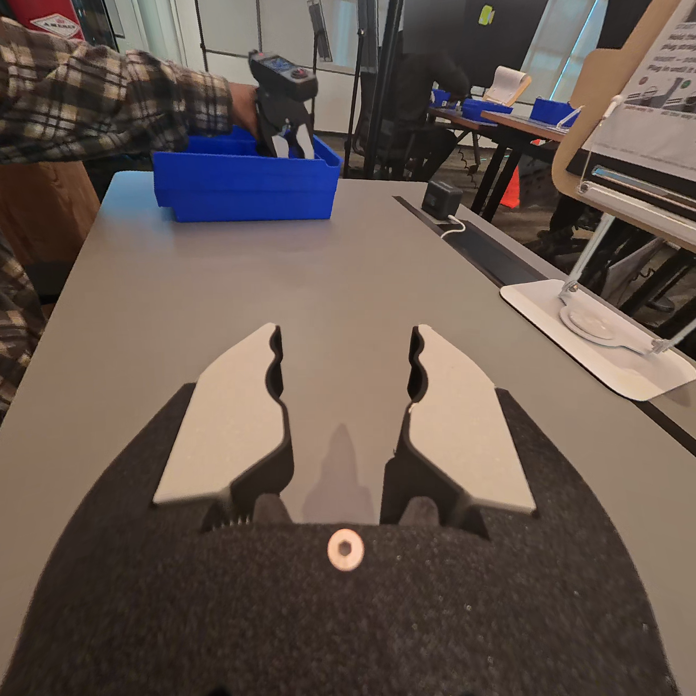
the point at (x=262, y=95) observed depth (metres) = 0.447
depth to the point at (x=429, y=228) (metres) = 0.606
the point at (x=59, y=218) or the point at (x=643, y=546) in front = point at (x=643, y=546)
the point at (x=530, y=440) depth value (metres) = 0.074
